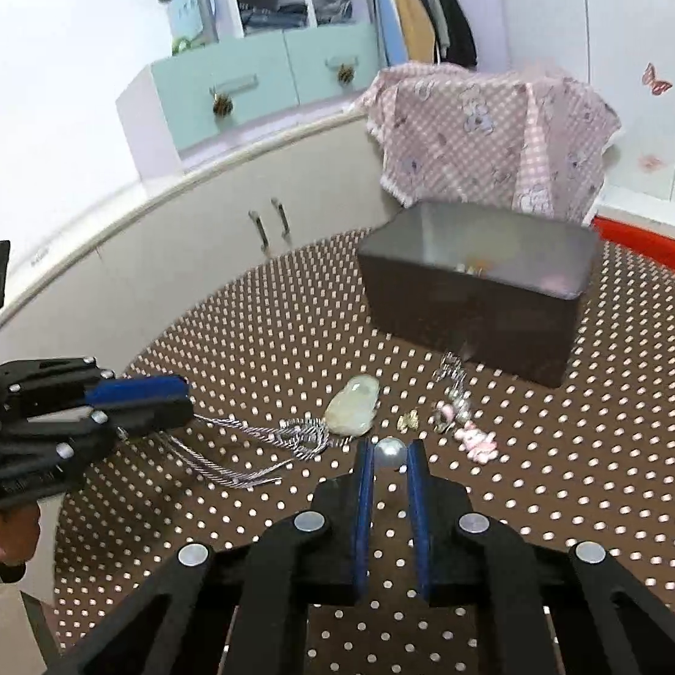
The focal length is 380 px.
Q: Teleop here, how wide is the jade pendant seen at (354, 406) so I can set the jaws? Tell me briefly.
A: Around 0.028 metres, I'd say.
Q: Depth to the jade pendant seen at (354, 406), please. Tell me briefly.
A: Roughly 0.220 metres from the viewpoint.
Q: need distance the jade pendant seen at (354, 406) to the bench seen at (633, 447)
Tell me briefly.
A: Approximately 0.164 metres.
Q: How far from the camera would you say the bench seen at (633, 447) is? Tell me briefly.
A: Close to 0.173 metres.
